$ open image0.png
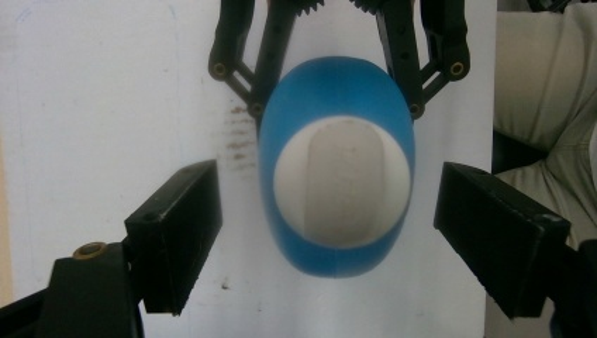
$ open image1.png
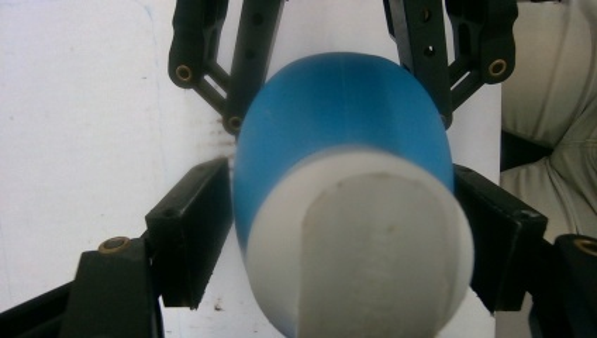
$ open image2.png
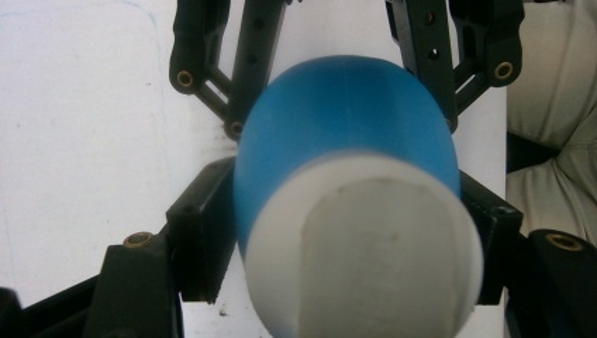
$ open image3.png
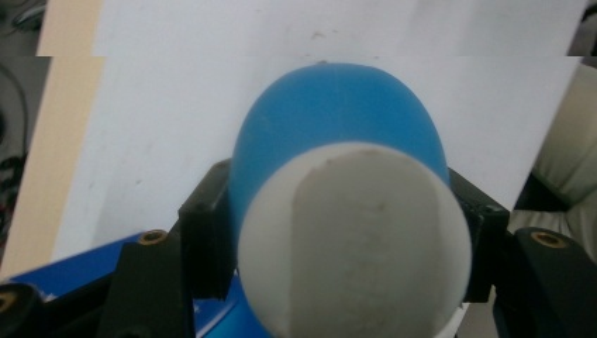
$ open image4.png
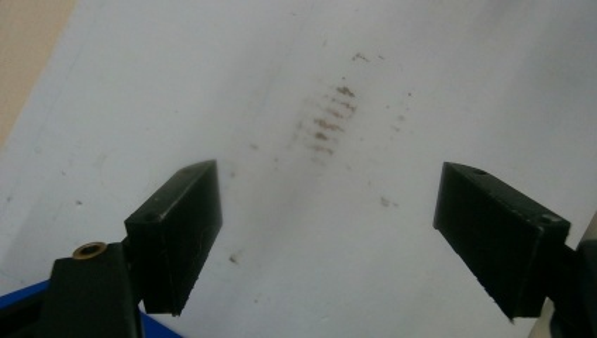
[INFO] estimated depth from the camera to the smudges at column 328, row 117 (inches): 10.7
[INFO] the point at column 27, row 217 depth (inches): 11.3
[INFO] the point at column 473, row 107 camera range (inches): 10.4
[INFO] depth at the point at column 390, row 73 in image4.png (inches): 10.6
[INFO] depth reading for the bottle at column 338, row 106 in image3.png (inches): 3.0
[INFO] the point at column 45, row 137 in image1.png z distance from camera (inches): 11.5
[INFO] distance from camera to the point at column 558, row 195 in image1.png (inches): 15.4
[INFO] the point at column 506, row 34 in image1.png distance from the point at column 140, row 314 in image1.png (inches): 4.4
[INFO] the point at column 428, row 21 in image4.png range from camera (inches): 10.6
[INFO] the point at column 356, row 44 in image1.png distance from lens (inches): 10.3
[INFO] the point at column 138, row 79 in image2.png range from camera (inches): 11.1
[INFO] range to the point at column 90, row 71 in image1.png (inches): 11.1
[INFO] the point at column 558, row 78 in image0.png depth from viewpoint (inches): 15.0
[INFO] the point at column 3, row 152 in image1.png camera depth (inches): 11.7
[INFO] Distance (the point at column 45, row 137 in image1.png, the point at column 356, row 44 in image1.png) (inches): 12.0
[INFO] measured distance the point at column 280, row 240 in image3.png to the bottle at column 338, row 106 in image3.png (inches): 1.4
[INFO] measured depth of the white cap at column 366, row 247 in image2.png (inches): 2.3
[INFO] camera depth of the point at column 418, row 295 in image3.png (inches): 2.4
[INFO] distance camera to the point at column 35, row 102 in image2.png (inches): 11.5
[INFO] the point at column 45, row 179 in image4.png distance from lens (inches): 11.2
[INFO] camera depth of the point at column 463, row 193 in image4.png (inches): 3.5
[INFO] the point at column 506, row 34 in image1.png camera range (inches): 3.4
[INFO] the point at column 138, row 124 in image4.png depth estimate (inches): 11.1
